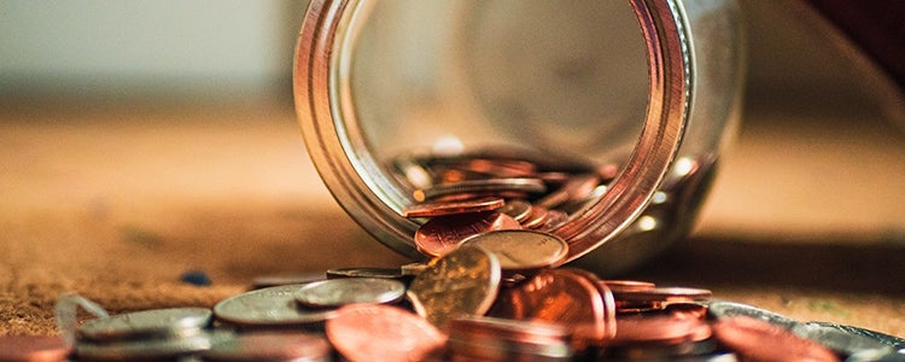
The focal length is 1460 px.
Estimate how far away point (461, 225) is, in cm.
28.3
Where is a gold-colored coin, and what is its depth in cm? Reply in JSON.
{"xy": [521, 249], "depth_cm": 26.2}
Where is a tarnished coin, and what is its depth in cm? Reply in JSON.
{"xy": [480, 187], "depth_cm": 29.0}
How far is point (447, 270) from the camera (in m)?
0.259
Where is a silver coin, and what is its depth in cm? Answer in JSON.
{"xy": [146, 323], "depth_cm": 24.1}
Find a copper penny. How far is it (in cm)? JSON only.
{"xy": [558, 303], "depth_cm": 24.9}
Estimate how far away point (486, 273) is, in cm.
25.2
